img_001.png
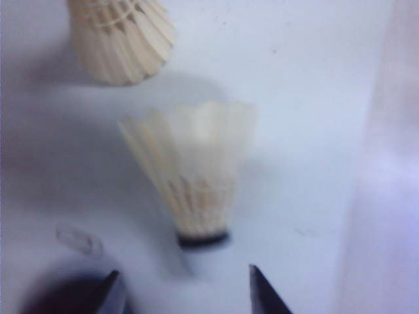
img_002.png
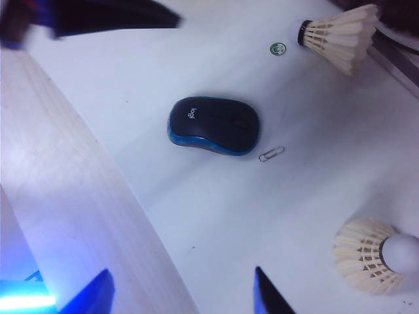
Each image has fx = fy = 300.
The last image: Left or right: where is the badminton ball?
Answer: Right
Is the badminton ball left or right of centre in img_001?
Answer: Left
